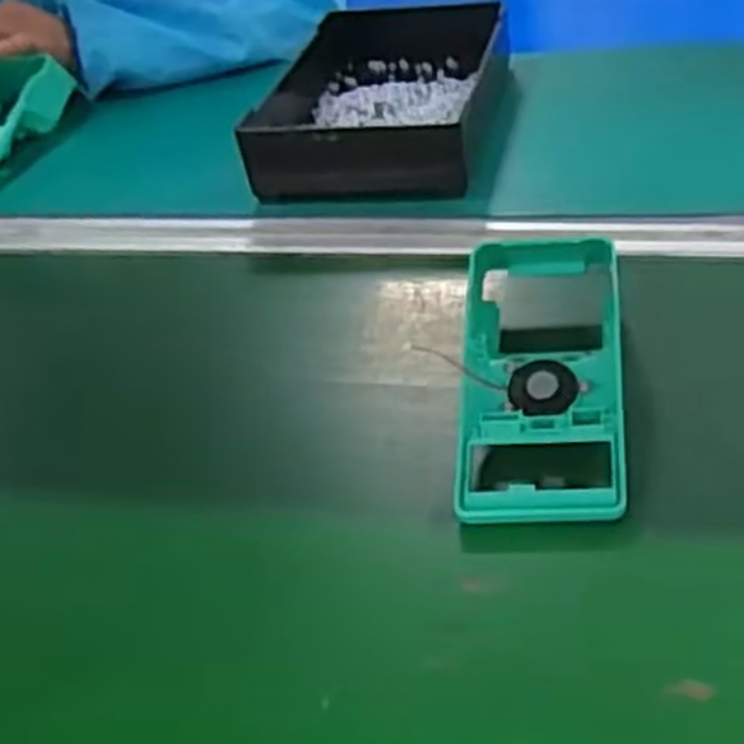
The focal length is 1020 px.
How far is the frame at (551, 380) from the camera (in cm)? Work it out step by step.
Edges: (541, 242), (539, 523)
Real span: about 14.6 cm
Span in the image = sqrt((541 - 539)^2 + (523 - 242)^2) = 281 px
Distance from the camera = focal length * real span / span in the image = 1020 * 14.6 / 281 = 53.0 cm
